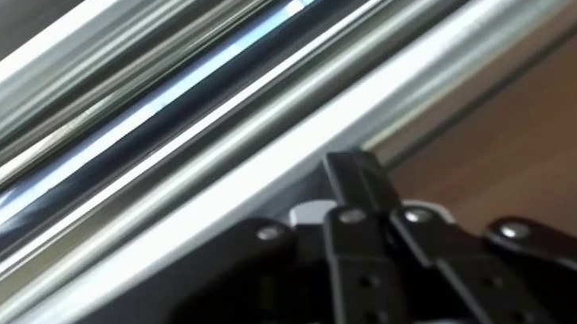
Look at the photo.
Between the spot at pixel (513, 241) and the spot at pixel (460, 299), the lens is nearest to the spot at pixel (460, 299).
Between the spot at pixel (399, 311) and the spot at pixel (299, 238), the lens is nearest to the spot at pixel (399, 311).
Between the spot at pixel (508, 228) and the spot at pixel (437, 85), the lens is nearest to the spot at pixel (508, 228).
From the lens, the spot at pixel (147, 294) is about 10.0 cm away.
The direct distance between the spot at pixel (437, 85) and the spot at pixel (508, 228) works out to 8.1 cm.
